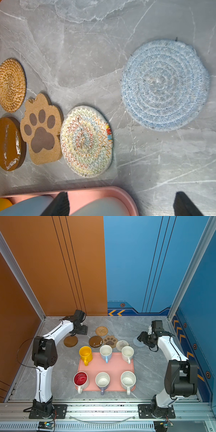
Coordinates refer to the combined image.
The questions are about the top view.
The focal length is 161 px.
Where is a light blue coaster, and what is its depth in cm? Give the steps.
Position in the image: (165, 84)
Opposite edges: (121, 85), (209, 85)
Size in the image = 209 - 121 = 88 px
True size ≈ 10.6 cm
Distance = focal length × true size / size in the image = 161 × 10.6 / 88 = 19.4 cm
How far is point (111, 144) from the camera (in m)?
0.235
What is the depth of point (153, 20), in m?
0.205
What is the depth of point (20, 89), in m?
0.327
